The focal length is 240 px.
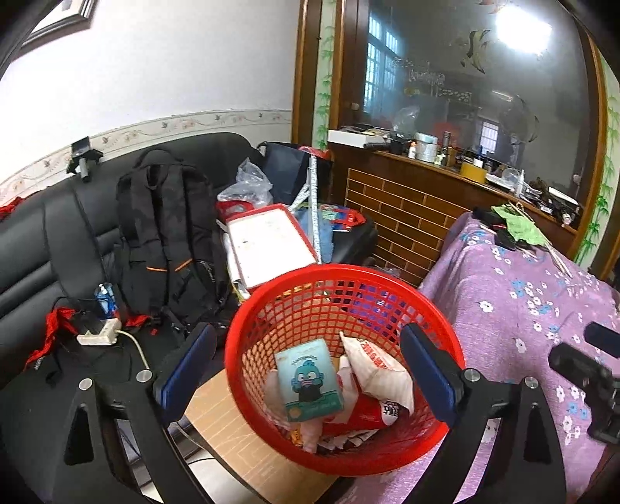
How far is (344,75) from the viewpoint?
34.68 inches

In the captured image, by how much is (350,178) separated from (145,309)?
994 millimetres

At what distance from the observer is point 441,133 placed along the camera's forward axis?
0.822 metres

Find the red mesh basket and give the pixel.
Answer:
(445, 341)

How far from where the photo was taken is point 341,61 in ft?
2.715

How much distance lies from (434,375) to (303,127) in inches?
53.38

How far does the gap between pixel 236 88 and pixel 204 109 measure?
0.765 feet

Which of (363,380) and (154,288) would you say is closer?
(363,380)

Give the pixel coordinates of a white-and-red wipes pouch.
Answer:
(378, 371)

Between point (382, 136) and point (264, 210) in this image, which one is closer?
point (264, 210)

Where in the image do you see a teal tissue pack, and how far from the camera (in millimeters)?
(309,380), 195 millimeters

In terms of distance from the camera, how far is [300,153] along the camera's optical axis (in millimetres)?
922

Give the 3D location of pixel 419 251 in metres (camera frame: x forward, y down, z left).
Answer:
(0.944, -0.026, -0.473)

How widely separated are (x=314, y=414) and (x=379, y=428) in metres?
0.091

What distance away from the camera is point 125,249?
55.3 cm

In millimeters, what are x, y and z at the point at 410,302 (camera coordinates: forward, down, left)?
(233, 47, -108)

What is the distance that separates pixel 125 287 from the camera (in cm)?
54.1

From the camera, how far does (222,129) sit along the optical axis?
107.8 cm

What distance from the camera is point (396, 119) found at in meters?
0.952

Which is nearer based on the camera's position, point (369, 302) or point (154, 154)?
point (369, 302)
